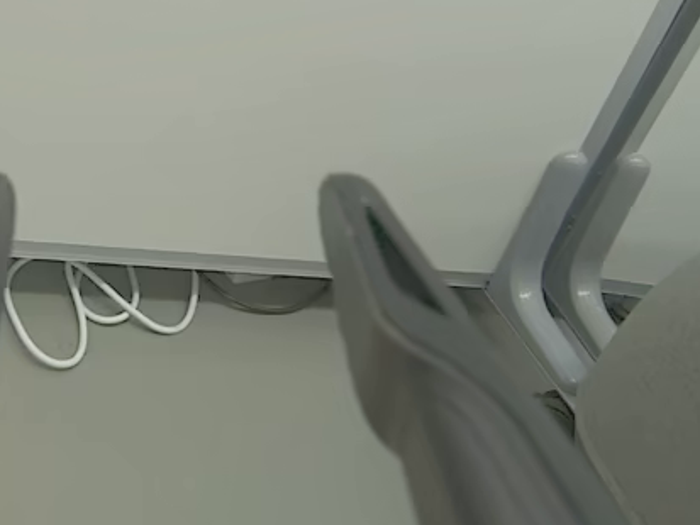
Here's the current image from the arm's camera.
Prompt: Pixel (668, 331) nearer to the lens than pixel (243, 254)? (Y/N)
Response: Y.

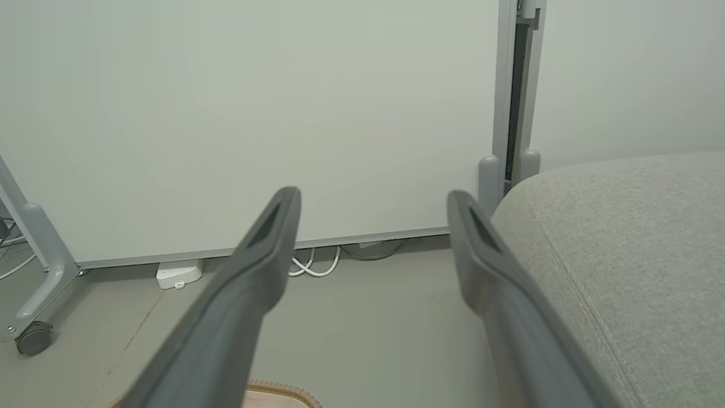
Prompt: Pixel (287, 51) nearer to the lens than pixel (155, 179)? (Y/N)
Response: Y.

